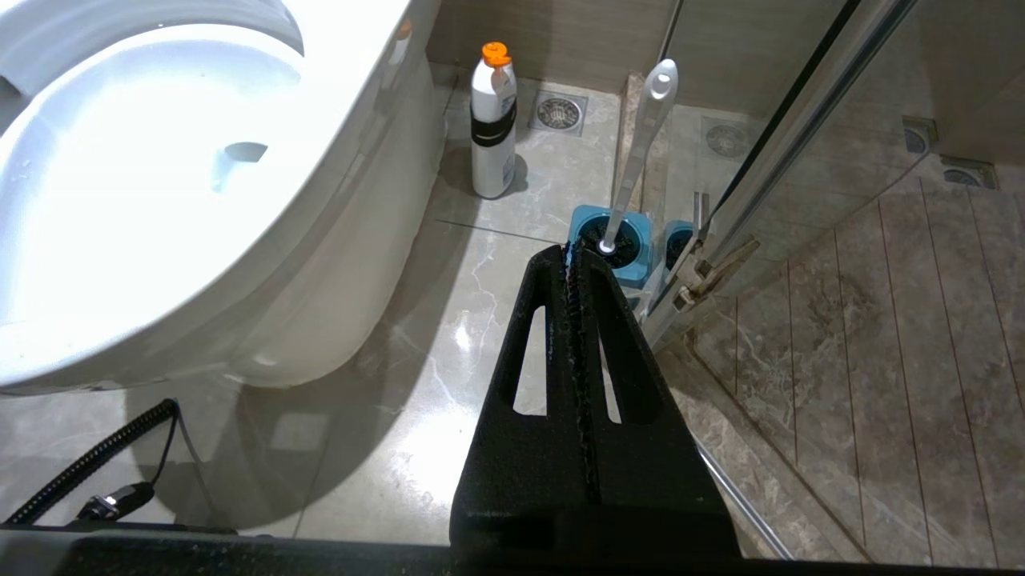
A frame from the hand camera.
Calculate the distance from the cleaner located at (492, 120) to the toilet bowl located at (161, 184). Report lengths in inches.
15.6
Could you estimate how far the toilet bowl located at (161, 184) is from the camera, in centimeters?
55.9
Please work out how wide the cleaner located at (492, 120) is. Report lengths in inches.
2.4
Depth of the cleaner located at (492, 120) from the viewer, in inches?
27.5
